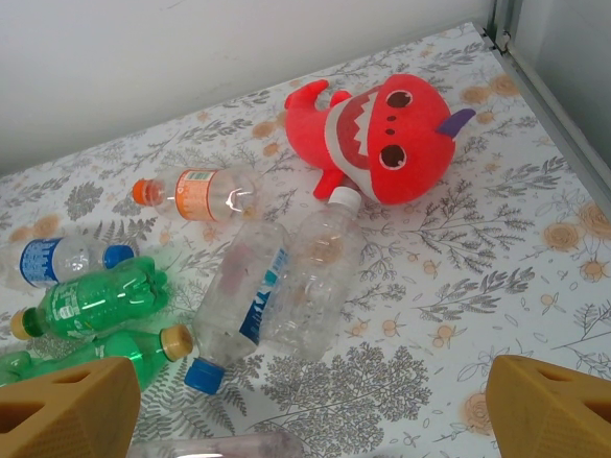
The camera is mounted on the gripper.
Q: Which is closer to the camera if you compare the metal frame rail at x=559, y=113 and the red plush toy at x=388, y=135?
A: the red plush toy
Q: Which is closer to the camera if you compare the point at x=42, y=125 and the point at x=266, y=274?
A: the point at x=266, y=274
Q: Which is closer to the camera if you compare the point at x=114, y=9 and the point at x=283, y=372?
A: the point at x=283, y=372
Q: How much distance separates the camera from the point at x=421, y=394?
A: 333 mm
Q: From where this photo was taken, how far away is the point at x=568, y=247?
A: 362 mm
